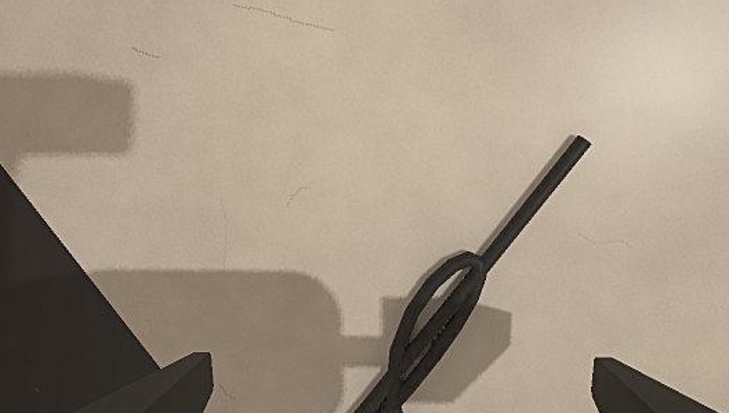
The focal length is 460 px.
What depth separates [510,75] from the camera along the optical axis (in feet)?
0.461

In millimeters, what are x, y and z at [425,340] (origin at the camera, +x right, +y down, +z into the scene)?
(22, 45, 161)

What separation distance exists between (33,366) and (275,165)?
0.393 feet

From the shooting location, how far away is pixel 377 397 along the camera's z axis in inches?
6.61

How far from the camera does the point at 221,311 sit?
17.0cm

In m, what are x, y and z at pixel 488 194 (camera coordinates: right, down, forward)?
(0.042, -0.005, 0.151)

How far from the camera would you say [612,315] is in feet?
0.519

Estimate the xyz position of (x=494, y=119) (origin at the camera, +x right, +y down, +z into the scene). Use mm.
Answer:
(43, -29, 145)

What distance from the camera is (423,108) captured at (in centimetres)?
14.6

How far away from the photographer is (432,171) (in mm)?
151

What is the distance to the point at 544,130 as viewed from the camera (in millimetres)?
144

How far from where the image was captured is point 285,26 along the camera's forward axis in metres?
0.143

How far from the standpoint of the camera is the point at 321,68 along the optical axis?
14.5 centimetres
